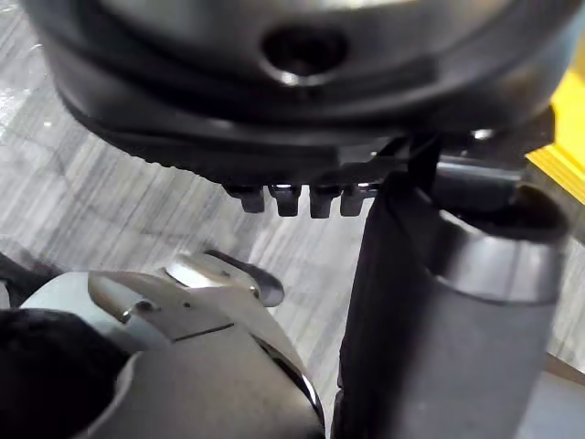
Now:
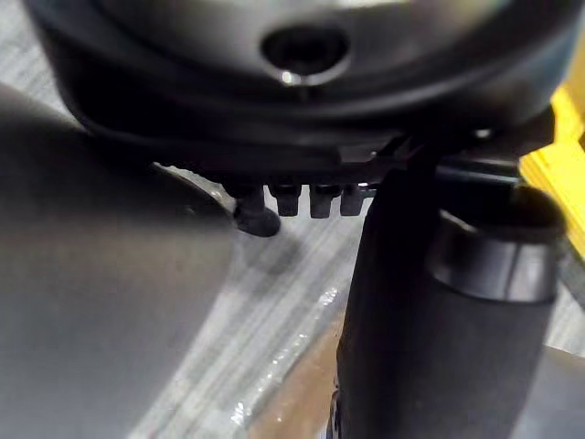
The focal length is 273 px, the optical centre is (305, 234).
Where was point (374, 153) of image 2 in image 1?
on the gripper
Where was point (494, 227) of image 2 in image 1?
on the gripper
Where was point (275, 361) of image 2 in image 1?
hidden
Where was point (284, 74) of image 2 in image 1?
moved
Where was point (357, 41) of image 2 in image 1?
on the gripper
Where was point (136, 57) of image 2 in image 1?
on the gripper
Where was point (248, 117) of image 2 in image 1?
on the gripper
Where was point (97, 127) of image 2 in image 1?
on the gripper
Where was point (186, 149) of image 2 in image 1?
on the gripper
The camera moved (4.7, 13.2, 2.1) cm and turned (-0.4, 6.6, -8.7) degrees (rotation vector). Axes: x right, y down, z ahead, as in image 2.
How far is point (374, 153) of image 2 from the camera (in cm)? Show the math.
Match in image 1: it moves with the camera, so can't triangulate
Depth by eye ≈ 6.3 cm
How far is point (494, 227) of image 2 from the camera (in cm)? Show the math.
Match in image 1: it moves with the camera, so can't triangulate
Depth by eye ≈ 3.8 cm
